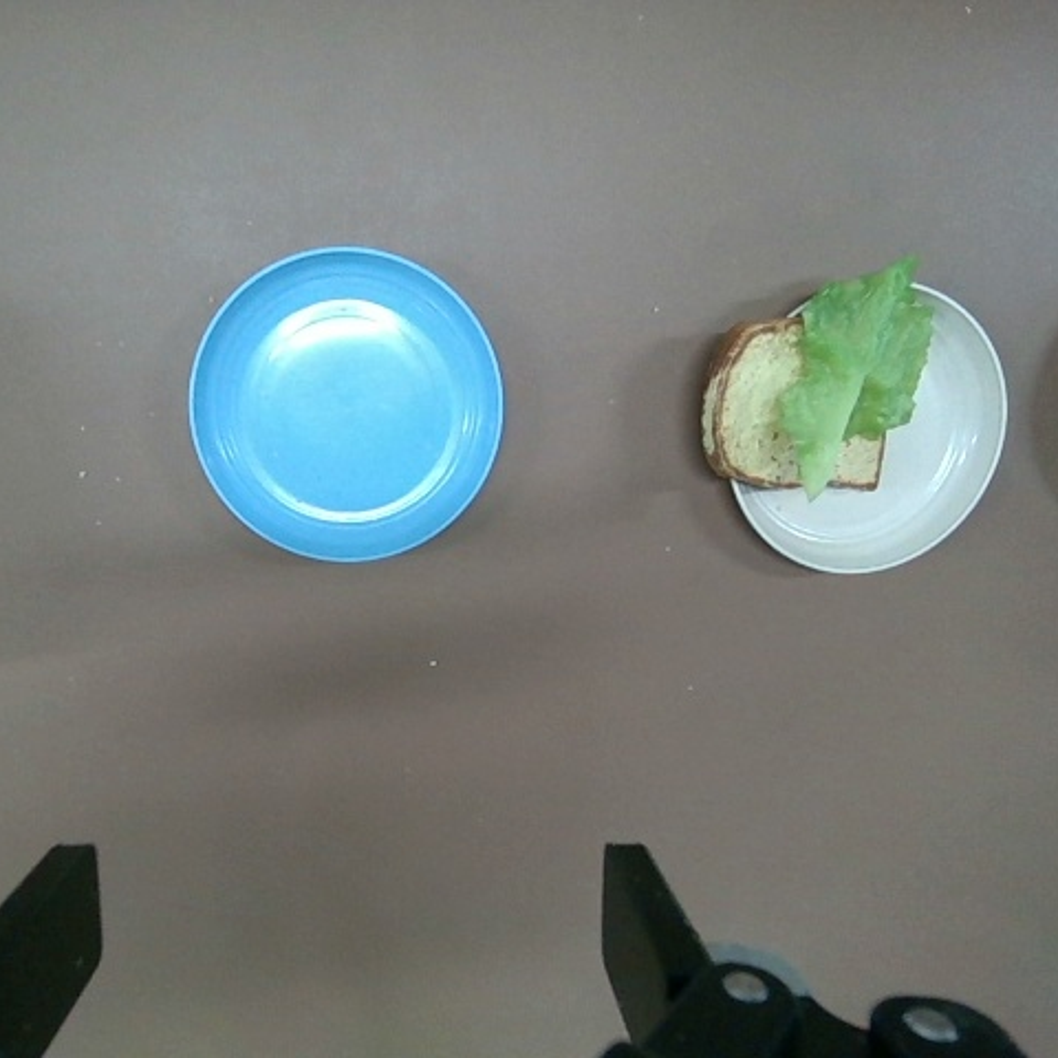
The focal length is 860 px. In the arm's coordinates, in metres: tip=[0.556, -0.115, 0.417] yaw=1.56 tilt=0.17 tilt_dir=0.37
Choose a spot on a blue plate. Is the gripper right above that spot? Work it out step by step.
Blue plate: at (344, 380)
Where the gripper would land: (353, 481)
Error right in the picture ≈ -0.004 m
Error up in the picture ≈ 0.067 m
Picture right, in the arm's axes = (cos(yaw), sin(yaw)) = (cos(1.56), sin(1.56)) = (0.011, 1.000)
Picture up, in the arm's axes = (-sin(yaw), cos(yaw)) = (-1.000, 0.011)
Move = error right × picture right + error up × picture up = -0.004 × (0.011, 1.000) + 0.067 × (-1.000, 0.011) = (-0.067, -0.003) m
Target = tip + move = (0.556, -0.115) + (-0.067, -0.003) = (0.489, -0.118) m
Length of the move = √((-0.067)² + (-0.003)²) = 0.067 m
Lined up (within 0.02 m)? 0.067 ≥ 0.02, so no
